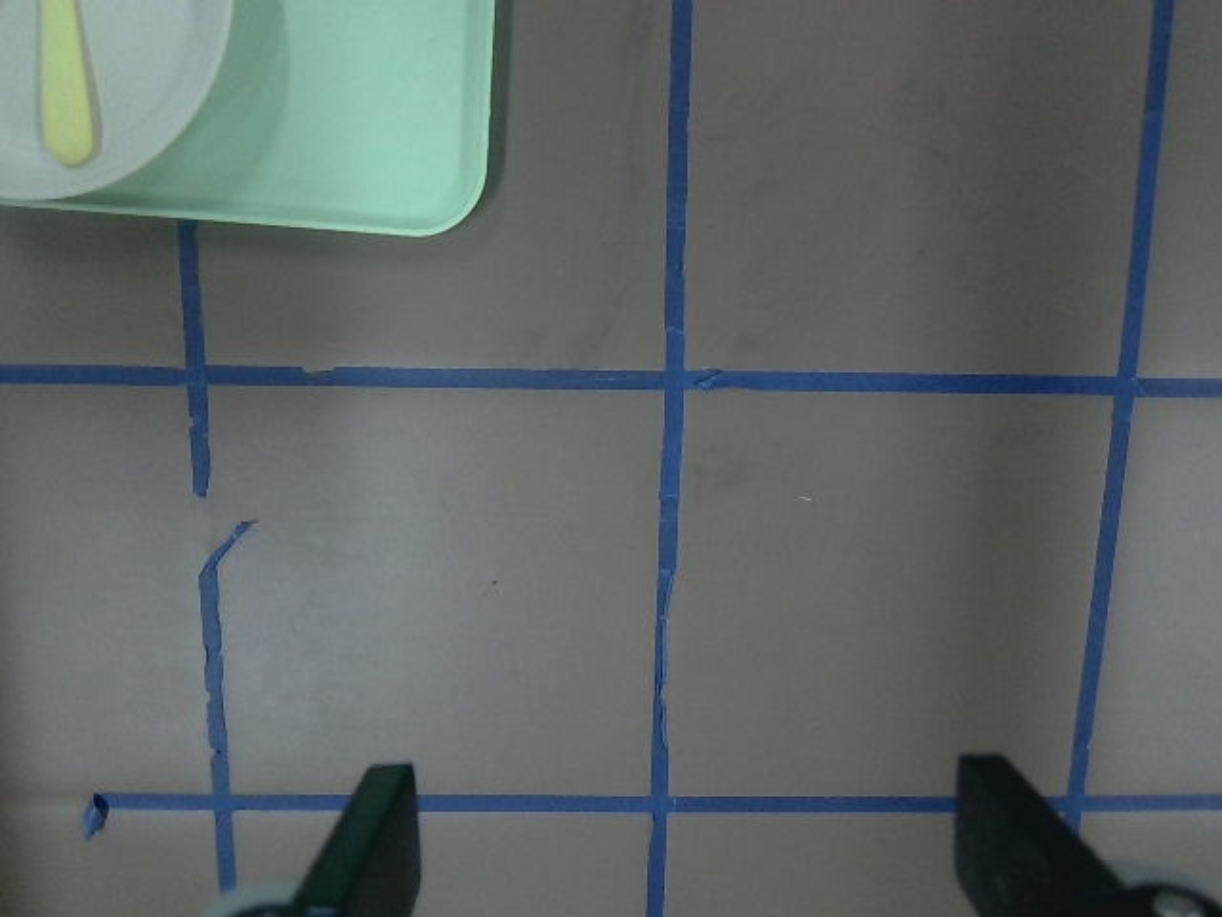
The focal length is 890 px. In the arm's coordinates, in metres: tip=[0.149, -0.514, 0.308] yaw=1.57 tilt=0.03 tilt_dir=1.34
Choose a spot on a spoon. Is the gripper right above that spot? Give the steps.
Spoon: at (69, 134)
Spot straight below the gripper: (626, 507)
Offset right in the picture ≈ -0.262 m
Offset up in the picture ≈ 0.189 m
Picture right, in the arm's axes = (cos(yaw), sin(yaw)) = (cos(1.57), sin(1.57)) = (0.001, 1.000)
Picture up, in the arm's axes = (-sin(yaw), cos(yaw)) = (-1.000, 0.001)
Move = offset right × picture right + offset up × picture up = -0.262 × (0.001, 1.000) + 0.189 × (-1.000, 0.001) = (-0.189, -0.262) m
New position = tip + move = (0.149, -0.514) + (-0.189, -0.262) = (-0.040, -0.776) m
Length of the move = √((-0.189)² + (-0.262)²) = 0.323 m
Lined up (within 0.02 m)? 0.323 ≥ 0.02, so no
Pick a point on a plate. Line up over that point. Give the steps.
Plate: at (155, 48)
Spot straight below the gripper: (626, 507)
Offset right in the picture ≈ -0.219 m
Offset up in the picture ≈ 0.228 m
Picture right, in the arm's axes = (cos(yaw), sin(yaw)) = (cos(1.57), sin(1.57)) = (0.001, 1.000)
Picture up, in the arm's axes = (-sin(yaw), cos(yaw)) = (-1.000, 0.001)
Move = offset right × picture right + offset up × picture up = -0.219 × (0.001, 1.000) + 0.228 × (-1.000, 0.001) = (-0.228, -0.219) m
New position = tip + move = (0.149, -0.514) + (-0.228, -0.219) = (-0.079, -0.733) m
Length of the move = √((-0.228)² + (-0.219)²) = 0.316 m
Lined up to begin with (within 0.02 m)? 0.316 ≥ 0.02, so no
